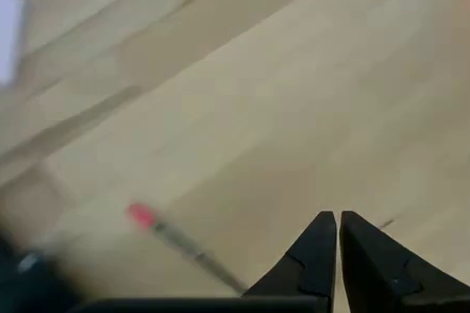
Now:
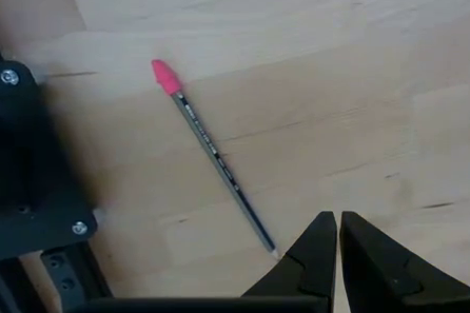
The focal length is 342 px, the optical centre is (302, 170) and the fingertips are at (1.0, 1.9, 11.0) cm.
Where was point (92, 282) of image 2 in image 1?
out of view
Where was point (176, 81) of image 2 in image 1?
[152, 214]
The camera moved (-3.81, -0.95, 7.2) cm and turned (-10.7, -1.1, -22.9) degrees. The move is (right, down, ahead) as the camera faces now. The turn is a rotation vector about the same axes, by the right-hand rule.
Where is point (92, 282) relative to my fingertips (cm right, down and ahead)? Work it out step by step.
In image 1: out of view, so can't triangulate
Depth ≈ 25.7 cm
Right of the camera ≈ -16.0 cm
Down from the camera ≈ 8.6 cm
Offset = (right, down, depth) - fingertips = (-16.0, 8.6, 25.7) - (1.0, 1.9, 11.0) = (-17.0, 6.7, 14.7) cm
Between the fingers? no
